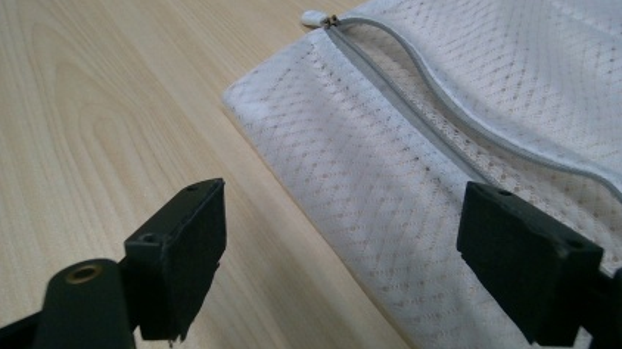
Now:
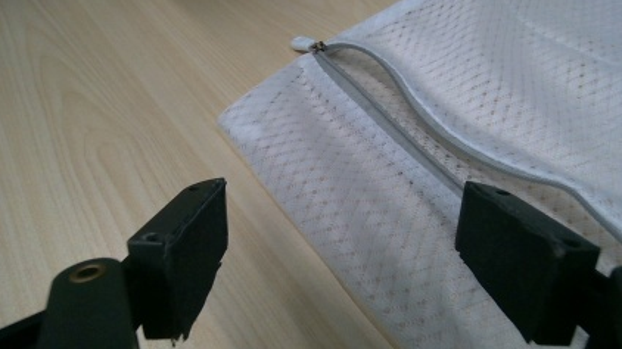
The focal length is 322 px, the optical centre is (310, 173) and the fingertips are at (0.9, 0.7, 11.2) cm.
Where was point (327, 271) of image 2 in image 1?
[337, 260]
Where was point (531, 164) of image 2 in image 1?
[558, 152]
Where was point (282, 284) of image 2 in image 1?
[288, 272]
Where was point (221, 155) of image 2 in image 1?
[225, 134]
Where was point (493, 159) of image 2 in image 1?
[517, 146]
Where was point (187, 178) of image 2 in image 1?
[189, 158]
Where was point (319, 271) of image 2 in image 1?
[328, 260]
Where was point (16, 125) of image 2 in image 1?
[6, 97]
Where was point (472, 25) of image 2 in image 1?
[496, 3]
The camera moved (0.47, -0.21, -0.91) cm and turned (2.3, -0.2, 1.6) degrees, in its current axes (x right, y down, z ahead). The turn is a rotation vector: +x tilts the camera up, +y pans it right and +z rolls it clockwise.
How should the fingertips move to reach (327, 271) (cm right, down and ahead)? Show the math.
In image 1: (337, 260)
Lens distortion: small
Corrected for the turn = (337, 260) rotated by (-2.3, 0.2, -1.6) degrees = (341, 273)
Disparity in x = 341 - 327 = 14 px
Pixels from centre = 341 - 310 = 31 px
Depth = (focal length * move right - pixels from centre * move ahead) / disparity = (322 * 0.47 - 31 * (-0.91)) / 14 = (151.34 - (-28.21)) / 14 = 179.55 / 14 = 12.8 cm
Right of the camera = (x - centre x) * depth / focal length = (327 - 310) * 12.8 / 322 = 0.7 cm
Down from the camera = (y - centre y) * depth / focal length = (271 - 173) * 12.8 / 322 = 3.9 cm
Offset = (right, down, depth) - fingertips = (0.7, 3.9, 12.8) - (0.9, 0.7, 11.2) = (-0.2, 3.2, 1.6) cm
If I closed now, would that point be between the fingertips? no
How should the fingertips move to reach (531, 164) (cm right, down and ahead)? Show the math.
In image 1: (558, 152)
Lens distortion: small
Corrected for the turn = (558, 152) rotated by (-2.3, 0.2, -1.6) degrees = (559, 158)
Disparity in x = 559 - 531 = 28 px
Pixels from centre = 559 - 310 = 249 px
Depth = (focal length * move right - pixels from centre * move ahead) / disparity = (322 * 0.47 - 249 * (-0.91)) / 28 = (151.34 - (-226.59)) / 28 = 377.93 / 28 = 13.5 cm
Right of the camera = (x - centre x) * depth / focal length = (531 - 310) * 13.5 / 322 = 9.3 cm
Down from the camera = (y - centre y) * depth / focal length = (164 - 173) * 13.5 / 322 = -0.4 cm
Offset = (right, down, depth) - fingertips = (9.3, -0.4, 13.5) - (0.9, 0.7, 11.2) = (8.4, -1.1, 2.3) cm
If I closed now, would that point be between the fingertips? no
